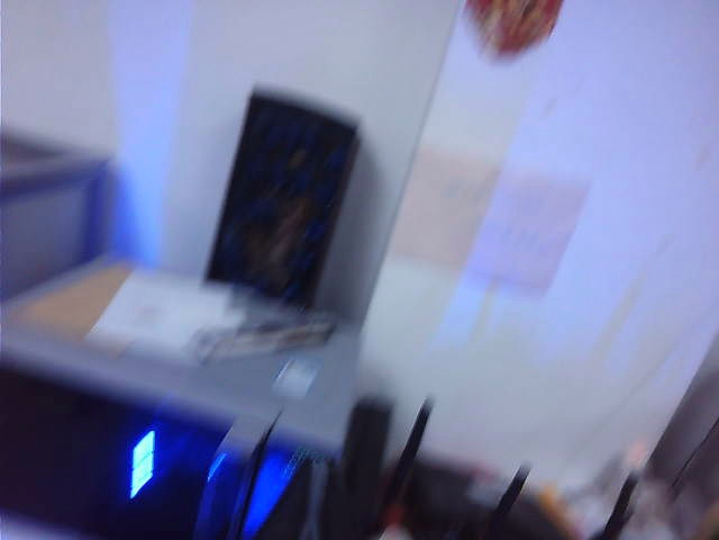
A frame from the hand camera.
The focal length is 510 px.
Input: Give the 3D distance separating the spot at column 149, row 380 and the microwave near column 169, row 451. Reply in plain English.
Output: A straight line from the spot at column 149, row 380 to the microwave near column 169, row 451 would be 81mm long.
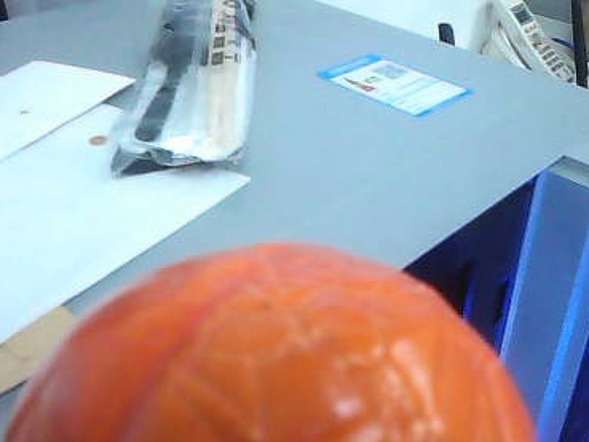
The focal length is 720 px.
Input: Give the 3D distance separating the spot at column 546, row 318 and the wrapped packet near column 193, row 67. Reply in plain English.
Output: A straight line from the spot at column 546, row 318 to the wrapped packet near column 193, row 67 would be 195mm long.
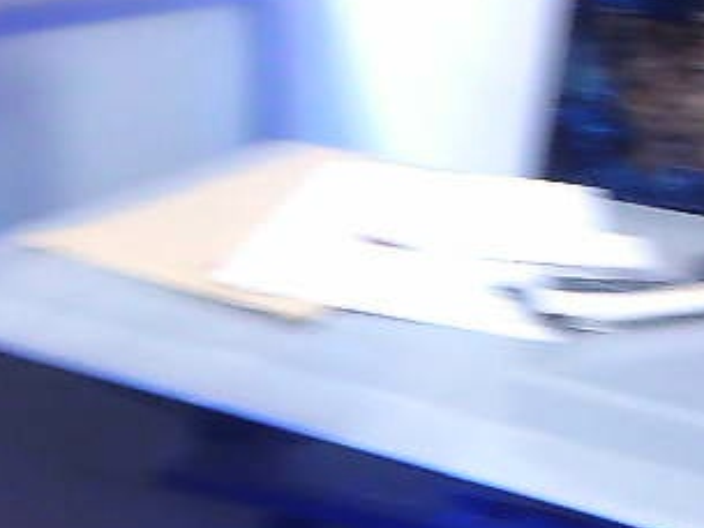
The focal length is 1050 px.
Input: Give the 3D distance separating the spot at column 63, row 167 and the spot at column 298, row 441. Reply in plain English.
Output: A straight line from the spot at column 63, row 167 to the spot at column 298, row 441 would be 467mm long.
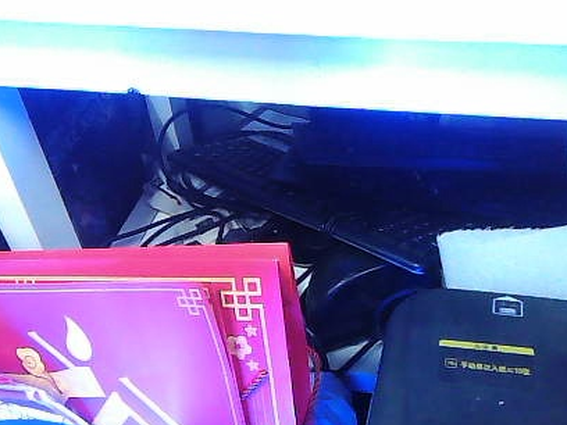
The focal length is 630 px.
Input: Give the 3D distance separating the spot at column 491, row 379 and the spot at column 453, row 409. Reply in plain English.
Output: A straight line from the spot at column 491, row 379 to the spot at column 453, row 409 would be 39mm long.
